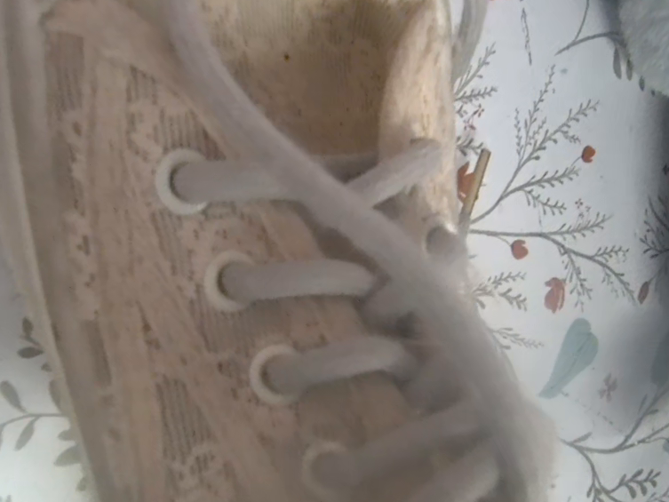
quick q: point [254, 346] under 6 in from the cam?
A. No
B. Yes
B
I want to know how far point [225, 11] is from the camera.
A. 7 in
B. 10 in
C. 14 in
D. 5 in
D
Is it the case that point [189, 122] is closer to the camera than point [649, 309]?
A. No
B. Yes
B
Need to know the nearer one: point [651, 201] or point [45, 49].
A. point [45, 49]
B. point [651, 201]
A
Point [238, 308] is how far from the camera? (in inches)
4 in
